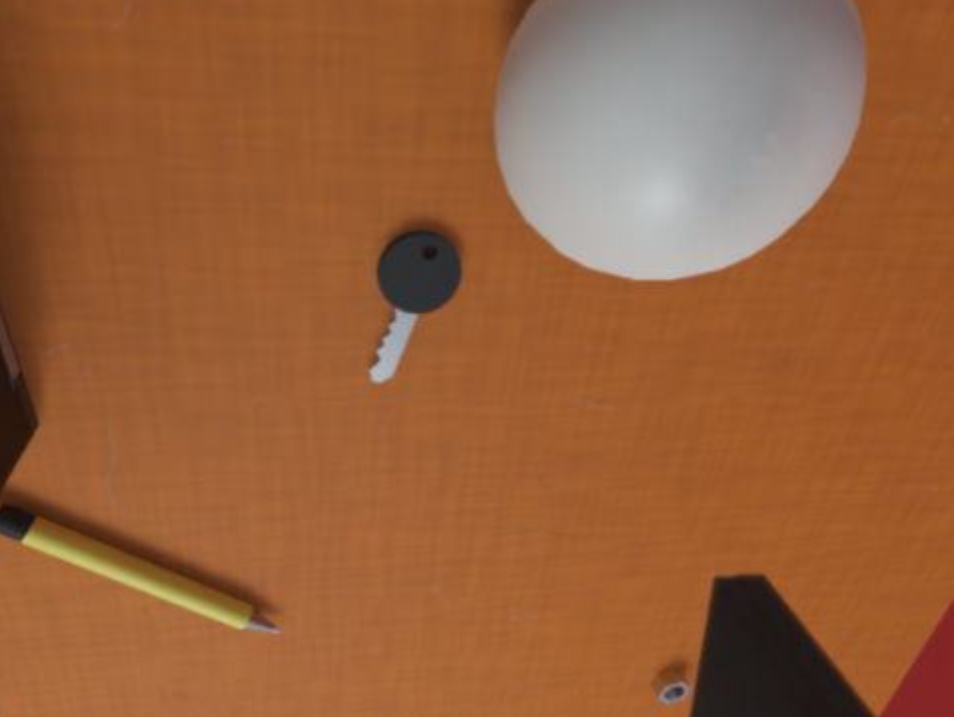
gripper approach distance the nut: 5.7 inches
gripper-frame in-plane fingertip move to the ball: right: 2.0 inches, then up: 2.7 inches
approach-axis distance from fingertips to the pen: 3.9 inches
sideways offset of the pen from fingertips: left: 3.0 inches
